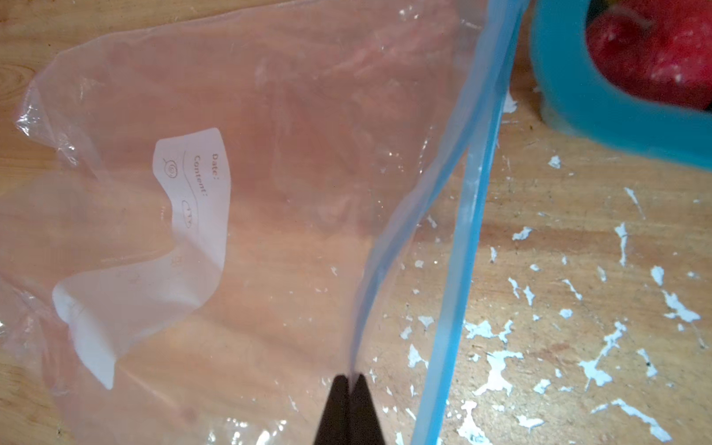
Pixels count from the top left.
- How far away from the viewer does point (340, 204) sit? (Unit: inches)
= 8.3
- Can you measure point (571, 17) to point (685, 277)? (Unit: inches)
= 6.7
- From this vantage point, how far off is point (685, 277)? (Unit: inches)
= 6.8
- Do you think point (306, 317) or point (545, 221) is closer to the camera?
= point (545, 221)
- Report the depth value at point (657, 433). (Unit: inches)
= 6.9
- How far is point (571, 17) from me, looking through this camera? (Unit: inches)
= 3.5
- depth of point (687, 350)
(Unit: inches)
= 6.8
